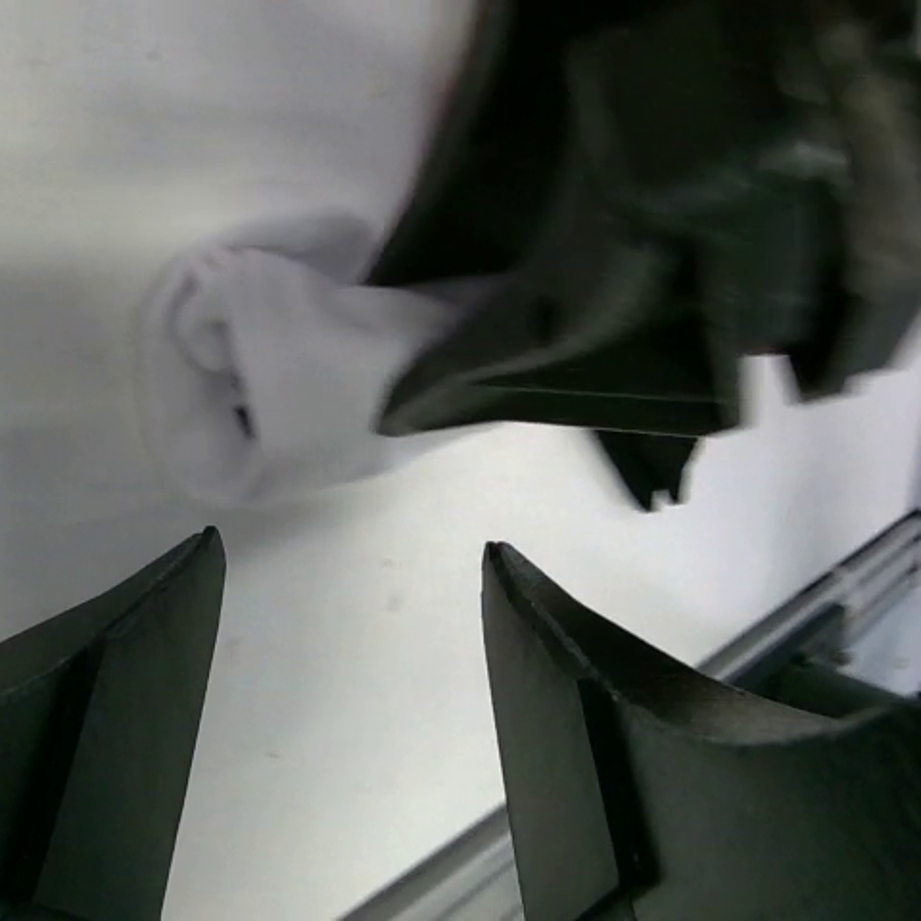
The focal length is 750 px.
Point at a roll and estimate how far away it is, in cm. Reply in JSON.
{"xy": [250, 375], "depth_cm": 14.9}
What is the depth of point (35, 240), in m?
0.150
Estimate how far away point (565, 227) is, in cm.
9.9
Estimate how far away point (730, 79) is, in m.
0.065
